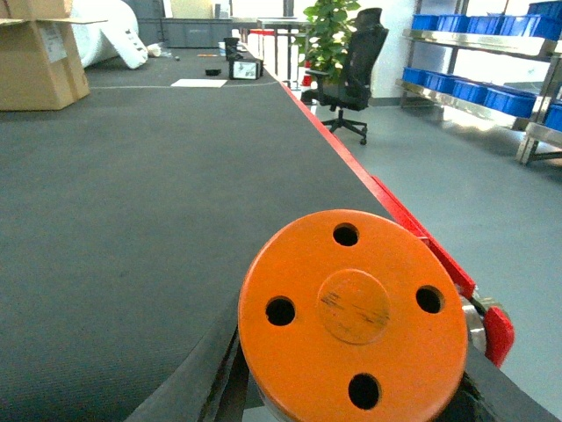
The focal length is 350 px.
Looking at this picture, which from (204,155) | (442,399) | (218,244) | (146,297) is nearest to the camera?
(442,399)

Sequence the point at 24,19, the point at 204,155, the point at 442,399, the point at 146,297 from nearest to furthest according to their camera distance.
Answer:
the point at 442,399 < the point at 146,297 < the point at 204,155 < the point at 24,19

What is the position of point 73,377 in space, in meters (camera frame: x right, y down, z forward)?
(-0.197, 0.146, 0.323)

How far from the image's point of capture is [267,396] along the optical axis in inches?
2.48

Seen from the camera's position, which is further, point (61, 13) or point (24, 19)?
point (61, 13)

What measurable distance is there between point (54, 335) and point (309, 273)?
391mm

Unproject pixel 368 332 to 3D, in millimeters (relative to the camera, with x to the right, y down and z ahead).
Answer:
(15, 21, 65)

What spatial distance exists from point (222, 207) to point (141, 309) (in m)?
0.241

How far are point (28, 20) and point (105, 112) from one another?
11.18 inches

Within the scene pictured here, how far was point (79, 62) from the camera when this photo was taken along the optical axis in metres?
1.216

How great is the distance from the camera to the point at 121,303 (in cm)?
39.4

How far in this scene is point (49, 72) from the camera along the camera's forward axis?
1.037 meters

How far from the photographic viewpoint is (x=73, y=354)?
13.39 inches

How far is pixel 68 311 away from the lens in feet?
1.256

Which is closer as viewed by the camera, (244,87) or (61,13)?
(61,13)

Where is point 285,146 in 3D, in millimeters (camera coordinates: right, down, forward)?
(-4, -179, 864)

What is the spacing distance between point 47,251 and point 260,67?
1370mm

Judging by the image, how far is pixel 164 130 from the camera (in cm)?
95.0

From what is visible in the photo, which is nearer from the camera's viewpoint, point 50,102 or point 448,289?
point 448,289

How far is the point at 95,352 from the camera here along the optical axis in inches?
13.46

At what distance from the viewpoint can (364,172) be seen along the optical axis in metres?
0.731

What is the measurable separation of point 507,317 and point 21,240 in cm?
63.1

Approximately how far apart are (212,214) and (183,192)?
10.2cm
